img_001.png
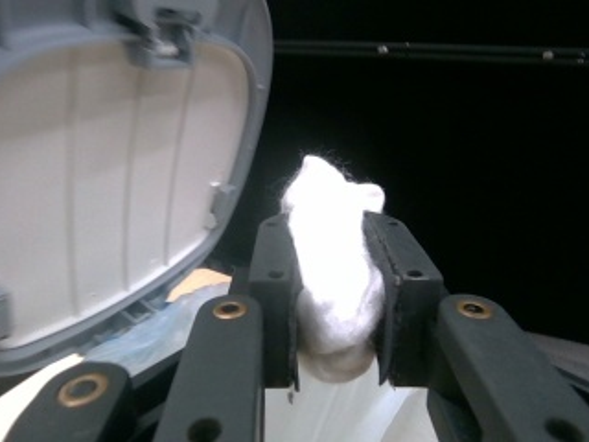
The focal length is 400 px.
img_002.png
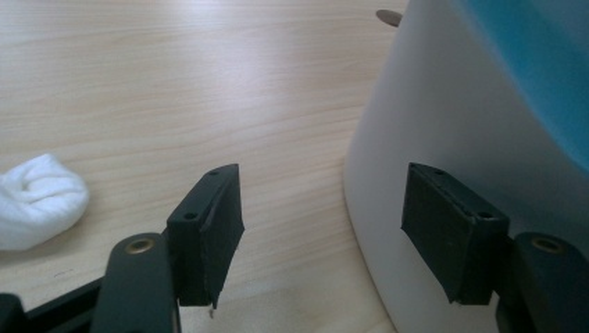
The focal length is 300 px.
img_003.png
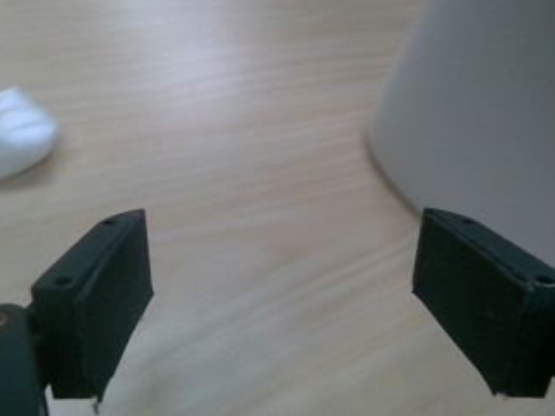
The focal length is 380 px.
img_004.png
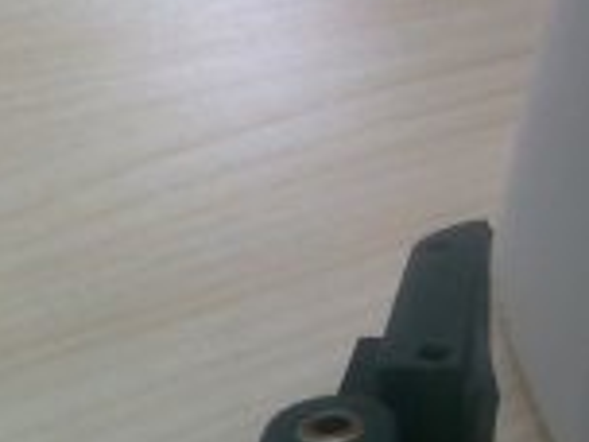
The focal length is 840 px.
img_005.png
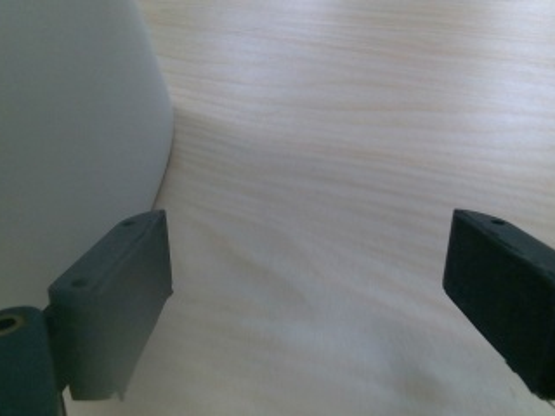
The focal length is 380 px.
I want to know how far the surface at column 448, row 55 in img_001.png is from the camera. 46.5in or so.
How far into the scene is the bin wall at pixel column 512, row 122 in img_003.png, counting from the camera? 5.9in from the camera.
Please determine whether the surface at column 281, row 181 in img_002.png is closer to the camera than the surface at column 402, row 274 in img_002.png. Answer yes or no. No.
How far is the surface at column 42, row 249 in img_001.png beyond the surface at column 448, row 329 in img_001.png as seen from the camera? Just about 4.4in.
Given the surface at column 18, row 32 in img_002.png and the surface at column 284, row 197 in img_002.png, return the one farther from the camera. The farther one is the surface at column 18, row 32 in img_002.png.
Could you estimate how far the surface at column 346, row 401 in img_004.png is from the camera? 3.0in or so.
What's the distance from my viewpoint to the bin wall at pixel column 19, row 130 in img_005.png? It's roughly 3.4in from the lens.
